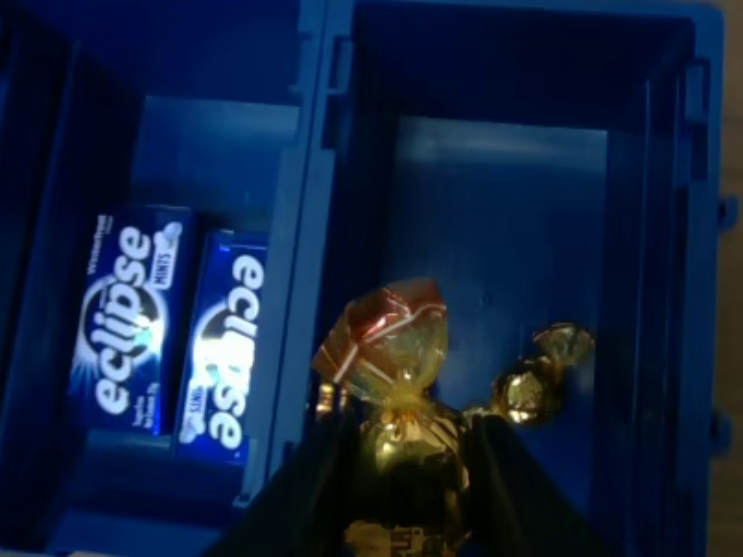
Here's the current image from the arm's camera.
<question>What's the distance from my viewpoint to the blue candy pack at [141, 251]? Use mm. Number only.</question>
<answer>206</answer>
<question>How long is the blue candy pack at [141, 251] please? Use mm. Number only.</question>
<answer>74</answer>
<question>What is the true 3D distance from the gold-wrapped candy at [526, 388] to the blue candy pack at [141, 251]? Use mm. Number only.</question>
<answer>139</answer>
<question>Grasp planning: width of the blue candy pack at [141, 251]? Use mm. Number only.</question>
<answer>35</answer>
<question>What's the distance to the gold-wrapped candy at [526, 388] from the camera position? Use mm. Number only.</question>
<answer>203</answer>
